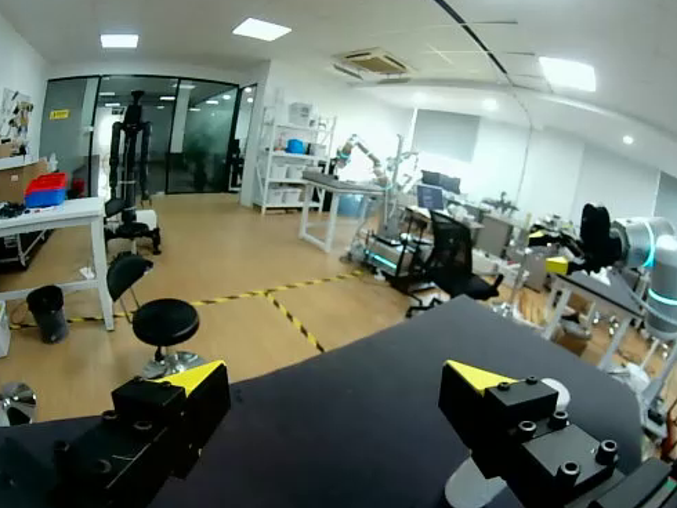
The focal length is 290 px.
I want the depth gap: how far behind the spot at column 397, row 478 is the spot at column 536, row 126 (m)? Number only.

3.07

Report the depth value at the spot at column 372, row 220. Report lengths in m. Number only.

4.78

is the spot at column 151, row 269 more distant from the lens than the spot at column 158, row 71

No

